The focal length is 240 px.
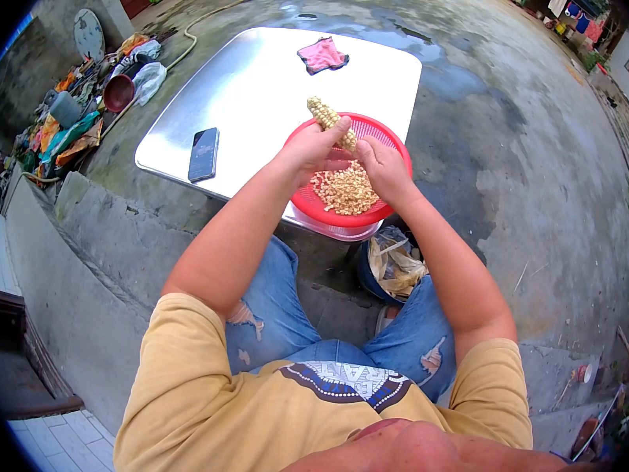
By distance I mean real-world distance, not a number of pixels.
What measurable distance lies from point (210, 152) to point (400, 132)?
0.496m

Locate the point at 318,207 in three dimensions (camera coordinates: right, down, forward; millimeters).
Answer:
(8, -61, 508)

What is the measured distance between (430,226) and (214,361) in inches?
12.88

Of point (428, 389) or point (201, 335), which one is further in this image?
point (428, 389)

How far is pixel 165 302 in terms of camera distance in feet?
0.798

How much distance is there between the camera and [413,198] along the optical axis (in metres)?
0.332

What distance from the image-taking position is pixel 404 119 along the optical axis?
0.578 m

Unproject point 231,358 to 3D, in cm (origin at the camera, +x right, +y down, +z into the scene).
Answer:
(-14.7, 21.5, 37.0)

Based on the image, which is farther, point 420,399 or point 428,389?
point 428,389

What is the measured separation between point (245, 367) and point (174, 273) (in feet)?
0.734

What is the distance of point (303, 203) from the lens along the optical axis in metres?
0.434

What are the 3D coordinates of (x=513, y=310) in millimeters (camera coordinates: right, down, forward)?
(983, 380, 859)

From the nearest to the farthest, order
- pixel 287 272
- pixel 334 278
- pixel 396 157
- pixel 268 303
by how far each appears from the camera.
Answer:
pixel 396 157 < pixel 268 303 < pixel 287 272 < pixel 334 278

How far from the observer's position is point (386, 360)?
1.322ft

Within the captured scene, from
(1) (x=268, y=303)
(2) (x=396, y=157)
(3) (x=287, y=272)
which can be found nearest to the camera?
(2) (x=396, y=157)

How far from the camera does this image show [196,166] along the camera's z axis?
54.6 cm

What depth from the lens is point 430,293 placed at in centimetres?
39.6

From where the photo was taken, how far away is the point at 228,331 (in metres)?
0.359

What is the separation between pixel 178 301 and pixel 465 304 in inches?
14.68

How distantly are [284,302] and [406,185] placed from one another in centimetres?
27.3

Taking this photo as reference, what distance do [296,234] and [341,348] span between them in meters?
0.671

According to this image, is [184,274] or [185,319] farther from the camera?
[184,274]

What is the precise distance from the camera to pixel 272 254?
40.0cm
